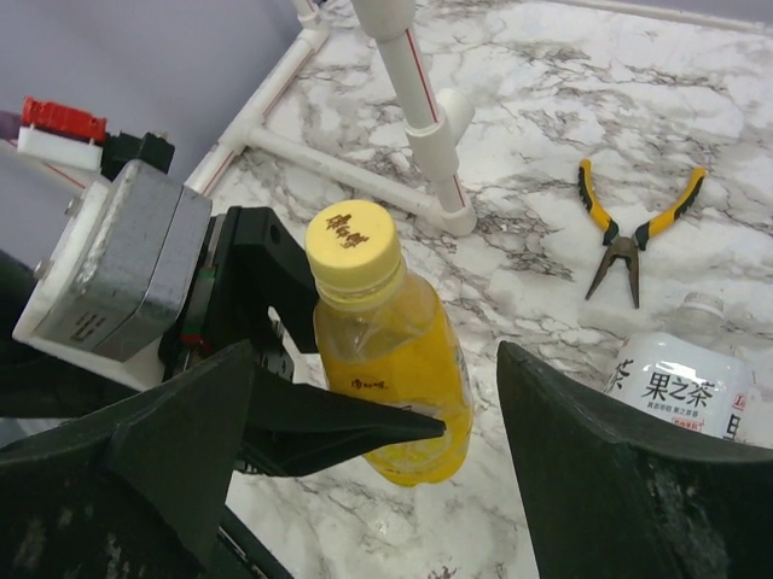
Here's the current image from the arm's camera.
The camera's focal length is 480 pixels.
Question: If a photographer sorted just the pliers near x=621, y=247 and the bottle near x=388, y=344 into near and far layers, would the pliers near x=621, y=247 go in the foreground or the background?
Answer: The background.

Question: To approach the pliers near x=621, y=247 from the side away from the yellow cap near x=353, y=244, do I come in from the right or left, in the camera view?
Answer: Right.

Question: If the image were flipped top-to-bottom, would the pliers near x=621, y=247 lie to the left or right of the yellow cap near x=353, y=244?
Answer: Right.

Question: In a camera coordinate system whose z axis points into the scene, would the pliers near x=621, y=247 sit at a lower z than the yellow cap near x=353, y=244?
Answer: No.

